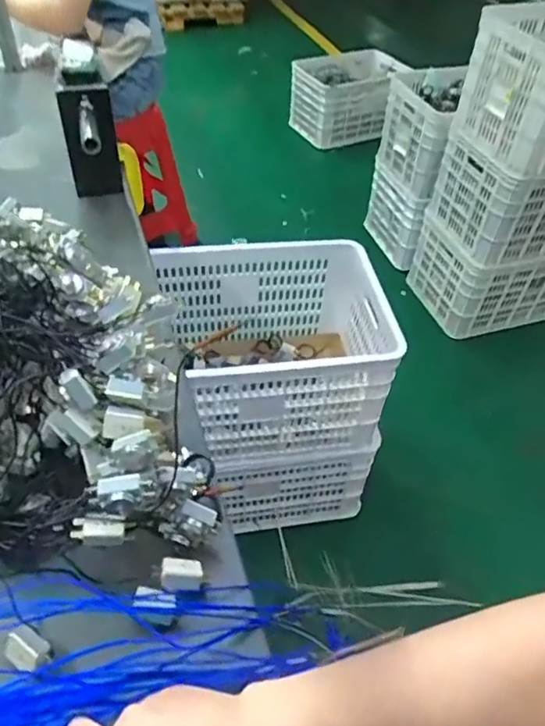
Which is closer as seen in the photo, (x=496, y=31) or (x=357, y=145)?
(x=496, y=31)

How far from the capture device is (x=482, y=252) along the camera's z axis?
1.584m

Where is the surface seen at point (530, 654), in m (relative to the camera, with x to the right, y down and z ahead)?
(0.131, 0.148, 0.283)

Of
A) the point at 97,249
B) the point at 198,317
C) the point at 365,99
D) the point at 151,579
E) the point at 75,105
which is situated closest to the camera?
the point at 151,579

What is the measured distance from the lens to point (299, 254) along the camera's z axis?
46.71 inches

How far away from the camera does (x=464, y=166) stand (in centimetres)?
155.3

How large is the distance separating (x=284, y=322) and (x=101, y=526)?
2.781ft

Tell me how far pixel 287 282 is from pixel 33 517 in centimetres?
80.1

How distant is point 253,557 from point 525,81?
1.344 meters

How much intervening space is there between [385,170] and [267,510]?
1.301 metres

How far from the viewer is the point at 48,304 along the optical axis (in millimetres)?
642

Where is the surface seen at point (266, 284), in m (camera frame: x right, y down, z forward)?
(-0.013, -0.174, 1.238)

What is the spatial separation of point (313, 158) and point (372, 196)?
56.6cm

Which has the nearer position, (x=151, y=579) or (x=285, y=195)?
(x=151, y=579)

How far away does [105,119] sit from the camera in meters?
0.946

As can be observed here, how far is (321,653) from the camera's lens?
550 mm

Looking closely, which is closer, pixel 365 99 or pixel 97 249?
pixel 97 249

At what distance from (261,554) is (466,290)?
0.984 metres

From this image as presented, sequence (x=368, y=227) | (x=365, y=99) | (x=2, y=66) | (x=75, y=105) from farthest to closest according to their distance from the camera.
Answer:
(x=365, y=99), (x=368, y=227), (x=2, y=66), (x=75, y=105)

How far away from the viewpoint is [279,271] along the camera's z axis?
121.4cm

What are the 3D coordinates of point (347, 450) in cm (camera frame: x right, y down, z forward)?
(15.7, 18.5, 117.9)

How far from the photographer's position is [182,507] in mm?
555

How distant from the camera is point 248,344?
1.335m
